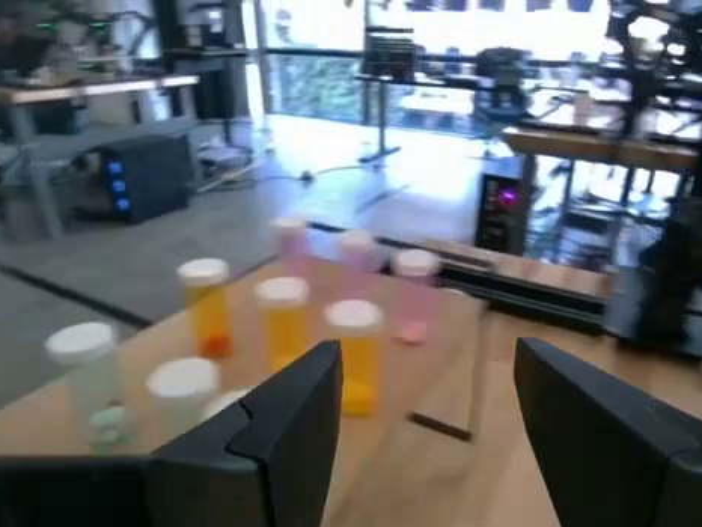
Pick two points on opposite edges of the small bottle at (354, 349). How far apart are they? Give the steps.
Physical size ≈ 6.5 cm
Opposite edges: (354, 300), (354, 414)
Size in pixels = 414 - 300 = 114 px
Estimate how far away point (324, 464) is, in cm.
8.7
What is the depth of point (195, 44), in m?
3.607
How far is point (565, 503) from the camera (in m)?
0.083
